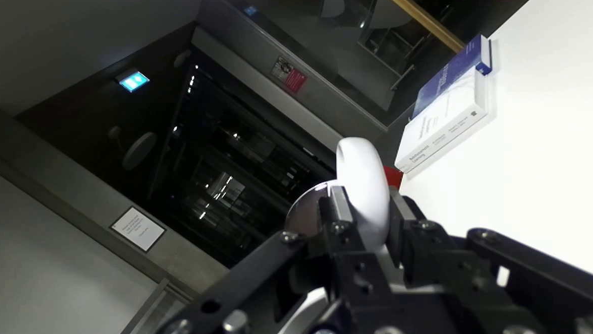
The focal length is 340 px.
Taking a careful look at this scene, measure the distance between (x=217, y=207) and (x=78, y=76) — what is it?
151.58 inches

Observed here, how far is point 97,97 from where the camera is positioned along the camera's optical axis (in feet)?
11.52

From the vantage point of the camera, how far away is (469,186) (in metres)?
0.58

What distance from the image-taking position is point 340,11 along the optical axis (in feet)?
12.82

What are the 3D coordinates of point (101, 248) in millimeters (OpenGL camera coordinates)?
(-1386, -582, -2453)

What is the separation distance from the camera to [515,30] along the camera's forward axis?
0.85 metres

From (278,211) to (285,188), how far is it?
487 millimetres

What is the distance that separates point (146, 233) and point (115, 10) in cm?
192.7

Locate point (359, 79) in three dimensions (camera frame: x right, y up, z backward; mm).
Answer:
(849, 1171, -4646)

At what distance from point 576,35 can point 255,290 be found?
0.75m

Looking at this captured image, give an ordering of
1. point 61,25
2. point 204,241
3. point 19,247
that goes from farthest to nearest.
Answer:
point 204,241, point 61,25, point 19,247

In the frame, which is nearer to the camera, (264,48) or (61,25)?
(61,25)

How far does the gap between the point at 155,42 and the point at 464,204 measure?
4077 millimetres

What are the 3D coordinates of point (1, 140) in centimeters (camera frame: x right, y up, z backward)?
(-198.6, 17.6, -232.9)

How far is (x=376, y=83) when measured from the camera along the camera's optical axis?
4.88 meters

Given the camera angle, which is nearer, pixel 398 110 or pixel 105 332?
pixel 105 332

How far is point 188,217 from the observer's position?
6.62 metres

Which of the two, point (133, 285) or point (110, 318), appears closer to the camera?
point (110, 318)

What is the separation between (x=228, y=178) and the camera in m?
6.25

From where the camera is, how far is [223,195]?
643.0cm

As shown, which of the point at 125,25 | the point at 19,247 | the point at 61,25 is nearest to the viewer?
the point at 19,247

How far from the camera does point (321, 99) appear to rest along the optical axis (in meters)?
4.51

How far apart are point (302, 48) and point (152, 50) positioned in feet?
6.03
